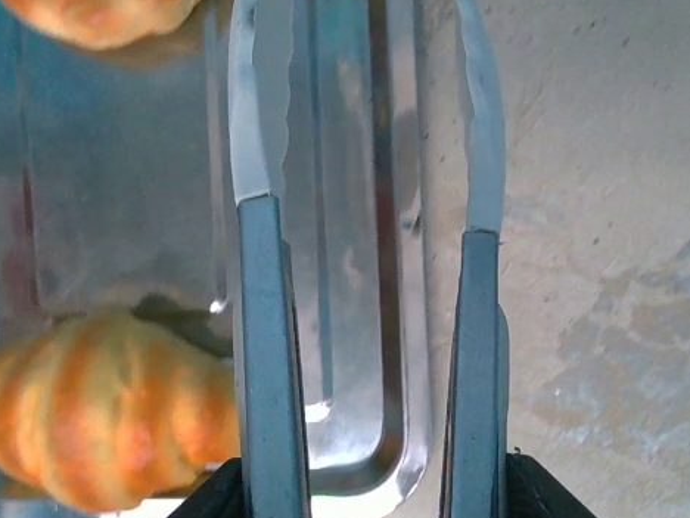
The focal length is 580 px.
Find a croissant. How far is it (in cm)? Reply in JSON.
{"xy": [75, 405], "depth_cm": 20.4}
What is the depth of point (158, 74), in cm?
24.8
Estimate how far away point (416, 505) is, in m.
0.248
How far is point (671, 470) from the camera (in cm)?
23.9
